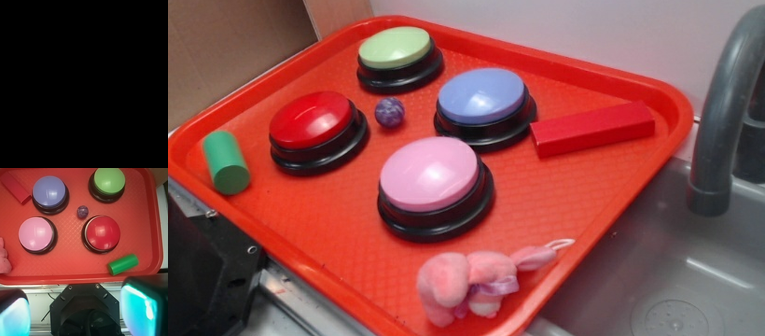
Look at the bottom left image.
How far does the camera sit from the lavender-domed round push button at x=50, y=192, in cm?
Looks like 25.7 cm.
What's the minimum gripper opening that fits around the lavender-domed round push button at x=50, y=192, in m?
About 0.078 m, judging by the image.
